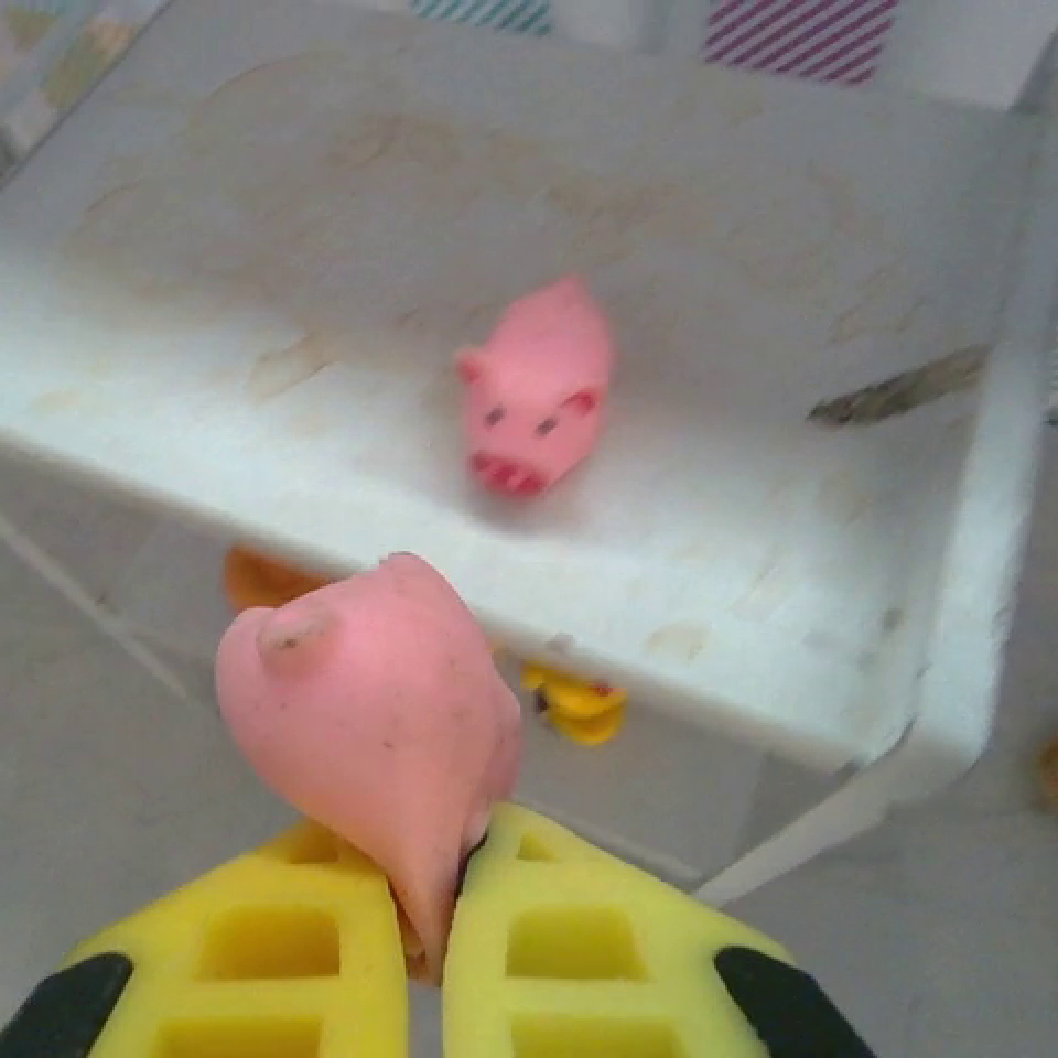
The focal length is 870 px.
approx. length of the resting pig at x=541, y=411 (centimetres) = 4.5
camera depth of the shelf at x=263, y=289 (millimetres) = 243
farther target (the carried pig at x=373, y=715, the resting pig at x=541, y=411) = resting pig
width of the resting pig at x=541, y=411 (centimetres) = 3.1
